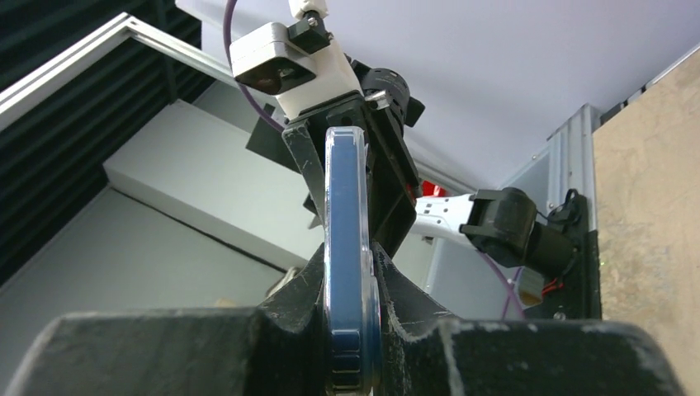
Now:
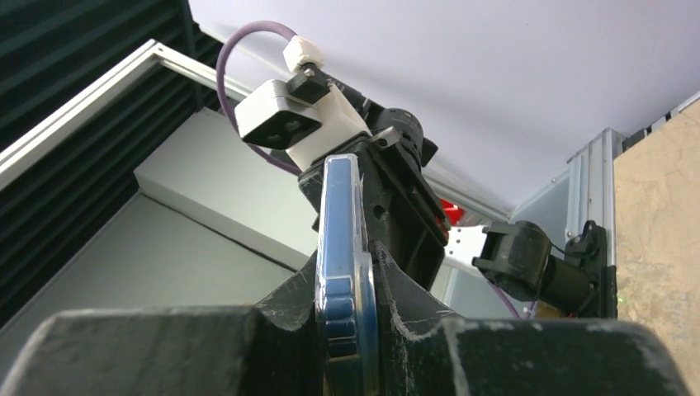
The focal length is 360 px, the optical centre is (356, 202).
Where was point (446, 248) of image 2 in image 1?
[433, 216]
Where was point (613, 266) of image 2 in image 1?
[595, 231]
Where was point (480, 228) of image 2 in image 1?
[467, 196]
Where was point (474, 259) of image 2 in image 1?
[461, 226]
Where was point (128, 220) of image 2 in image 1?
[97, 216]
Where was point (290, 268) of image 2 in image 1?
[270, 264]
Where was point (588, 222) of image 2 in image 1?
[570, 190]
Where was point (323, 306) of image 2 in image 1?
moved
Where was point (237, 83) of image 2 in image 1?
[214, 60]
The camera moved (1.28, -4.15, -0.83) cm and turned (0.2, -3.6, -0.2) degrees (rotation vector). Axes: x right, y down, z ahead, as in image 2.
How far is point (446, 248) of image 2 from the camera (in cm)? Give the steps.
In image 1: (433, 216)
Lens distortion: small
With the camera's turn undone = (433, 216) rotated by (-0.2, 3.6, 0.2) degrees = (457, 218)
Disparity in y = 218 − 248 = -30 px
Pixels from centre = 218 − 202 = 16 px
Depth = (focal length × move down − pixels from centre × move ahead) ÷ disparity = (360 × (-4.15) − 16 × (-0.83)) ÷ (-30) = (-1494 − (-13.28)) ÷ (-30) = -1480.72 ÷ (-30) = 49.4 cm
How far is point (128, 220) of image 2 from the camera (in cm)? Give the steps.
In image 1: (97, 216)
Lens distortion: small
With the camera's turn undone = (97, 216) rotated by (-0.2, 3.6, 0.2) degrees = (130, 216)
Disparity in y = 216 − 220 = -4 px, too small to triangulate
Depth by eye ≈ 301.8 cm
